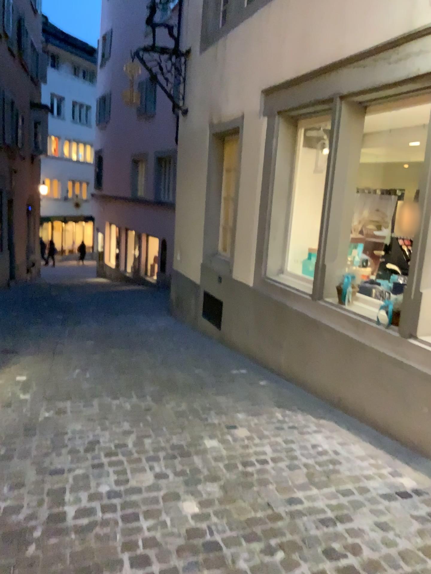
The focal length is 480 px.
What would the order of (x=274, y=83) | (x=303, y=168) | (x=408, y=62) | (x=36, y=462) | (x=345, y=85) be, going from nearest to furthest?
(x=36, y=462) < (x=408, y=62) < (x=345, y=85) < (x=303, y=168) < (x=274, y=83)

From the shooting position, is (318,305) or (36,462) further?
(318,305)

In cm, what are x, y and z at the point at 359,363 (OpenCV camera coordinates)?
(107, 61, 356)

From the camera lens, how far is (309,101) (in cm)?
429

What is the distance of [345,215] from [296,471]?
217 centimetres

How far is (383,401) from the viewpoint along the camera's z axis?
10.8 ft

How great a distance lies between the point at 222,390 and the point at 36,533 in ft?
7.49

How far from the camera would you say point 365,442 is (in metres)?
3.16

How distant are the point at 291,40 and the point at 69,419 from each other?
3.97 metres

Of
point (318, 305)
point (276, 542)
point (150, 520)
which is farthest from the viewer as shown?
point (318, 305)

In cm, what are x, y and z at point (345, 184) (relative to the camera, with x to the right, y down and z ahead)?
(108, -80, 396)

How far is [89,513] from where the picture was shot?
88.5 inches

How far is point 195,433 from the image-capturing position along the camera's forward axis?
3246 mm

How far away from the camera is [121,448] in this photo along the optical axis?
9.72ft

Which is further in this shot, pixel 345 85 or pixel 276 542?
pixel 345 85

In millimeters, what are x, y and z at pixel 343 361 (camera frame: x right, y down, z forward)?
(1007, 628, 3748)

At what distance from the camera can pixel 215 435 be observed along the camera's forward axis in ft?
10.6

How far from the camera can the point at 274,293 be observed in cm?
486

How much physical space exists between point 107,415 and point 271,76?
3.71 metres

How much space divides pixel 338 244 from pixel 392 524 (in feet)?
7.68

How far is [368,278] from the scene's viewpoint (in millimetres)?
4020

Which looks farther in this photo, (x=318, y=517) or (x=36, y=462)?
(x=36, y=462)

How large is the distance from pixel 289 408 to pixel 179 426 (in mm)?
940
